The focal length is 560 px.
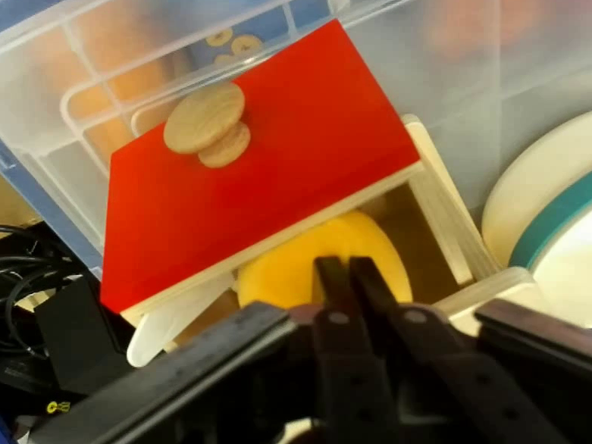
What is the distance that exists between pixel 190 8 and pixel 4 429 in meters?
0.477

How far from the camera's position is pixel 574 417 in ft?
0.367

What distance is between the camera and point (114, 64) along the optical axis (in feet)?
0.745

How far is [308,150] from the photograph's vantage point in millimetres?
188

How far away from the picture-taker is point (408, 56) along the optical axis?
0.264 m

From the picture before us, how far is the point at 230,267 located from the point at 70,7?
4.69 inches

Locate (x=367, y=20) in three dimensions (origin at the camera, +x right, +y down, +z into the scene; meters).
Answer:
(0.030, -0.087, 0.246)

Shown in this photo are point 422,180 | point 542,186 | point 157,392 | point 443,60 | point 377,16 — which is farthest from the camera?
point 542,186

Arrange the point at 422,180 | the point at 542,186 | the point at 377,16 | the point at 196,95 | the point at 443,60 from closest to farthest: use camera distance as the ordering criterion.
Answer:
1. the point at 422,180
2. the point at 196,95
3. the point at 377,16
4. the point at 443,60
5. the point at 542,186

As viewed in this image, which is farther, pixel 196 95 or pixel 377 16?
pixel 377 16

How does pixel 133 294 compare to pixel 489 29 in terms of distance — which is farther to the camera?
pixel 489 29

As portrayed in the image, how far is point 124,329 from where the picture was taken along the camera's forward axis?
462 millimetres

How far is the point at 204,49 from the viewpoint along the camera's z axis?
0.234m

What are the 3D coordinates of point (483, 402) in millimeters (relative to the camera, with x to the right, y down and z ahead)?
(31, 30, 95)

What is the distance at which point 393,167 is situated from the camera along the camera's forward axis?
172 millimetres

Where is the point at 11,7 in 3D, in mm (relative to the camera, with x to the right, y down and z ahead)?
(-107, -81, 204)

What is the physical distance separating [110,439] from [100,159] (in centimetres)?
19.0

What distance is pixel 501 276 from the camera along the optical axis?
0.716 feet

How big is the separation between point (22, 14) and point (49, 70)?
0.077 feet

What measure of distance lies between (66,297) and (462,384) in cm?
43.9

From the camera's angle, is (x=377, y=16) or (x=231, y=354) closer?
(x=231, y=354)

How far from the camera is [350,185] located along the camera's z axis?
0.174 meters

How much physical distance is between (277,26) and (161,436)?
7.44 inches
